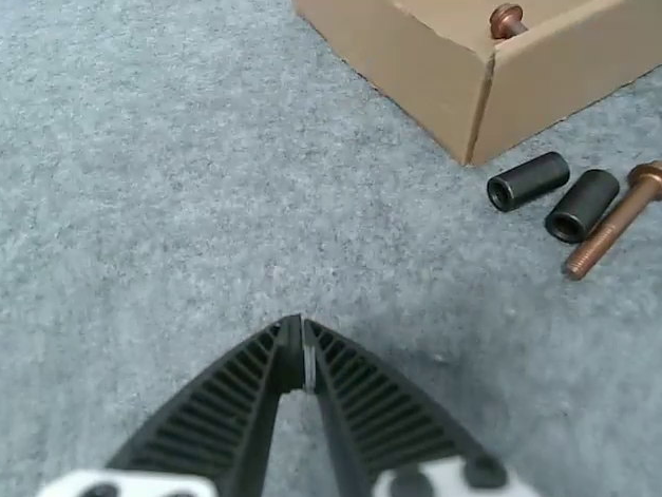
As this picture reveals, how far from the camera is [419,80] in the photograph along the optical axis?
0.238 meters

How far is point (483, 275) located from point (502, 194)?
44 mm

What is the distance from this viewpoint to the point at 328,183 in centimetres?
24.7

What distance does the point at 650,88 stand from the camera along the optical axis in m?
0.273

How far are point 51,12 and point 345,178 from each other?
0.922ft

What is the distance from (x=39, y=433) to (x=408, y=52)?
0.230 m

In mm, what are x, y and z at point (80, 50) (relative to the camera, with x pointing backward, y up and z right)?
(-325, 135, -170)

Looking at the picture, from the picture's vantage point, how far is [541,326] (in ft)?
0.648

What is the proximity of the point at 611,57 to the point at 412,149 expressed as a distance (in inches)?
4.23

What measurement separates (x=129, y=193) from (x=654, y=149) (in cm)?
27.3

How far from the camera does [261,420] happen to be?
9.8cm

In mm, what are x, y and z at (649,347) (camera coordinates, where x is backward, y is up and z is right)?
(-190, -40, 127)

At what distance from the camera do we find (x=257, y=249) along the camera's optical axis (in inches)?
8.90

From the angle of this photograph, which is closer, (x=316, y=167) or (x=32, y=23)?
(x=316, y=167)

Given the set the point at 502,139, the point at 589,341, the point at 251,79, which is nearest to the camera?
the point at 589,341

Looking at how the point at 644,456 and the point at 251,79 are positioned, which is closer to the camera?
the point at 644,456

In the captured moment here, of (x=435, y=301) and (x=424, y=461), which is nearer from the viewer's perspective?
(x=424, y=461)

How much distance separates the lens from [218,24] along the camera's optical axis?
1.095 ft

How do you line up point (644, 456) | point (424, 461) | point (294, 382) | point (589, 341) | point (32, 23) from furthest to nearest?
point (32, 23) → point (589, 341) → point (644, 456) → point (294, 382) → point (424, 461)

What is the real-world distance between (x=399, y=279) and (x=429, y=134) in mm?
92

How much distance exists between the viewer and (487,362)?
19.0 centimetres

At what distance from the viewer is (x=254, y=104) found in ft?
0.933

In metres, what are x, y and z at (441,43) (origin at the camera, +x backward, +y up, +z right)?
(-0.208, 0.089, 0.048)
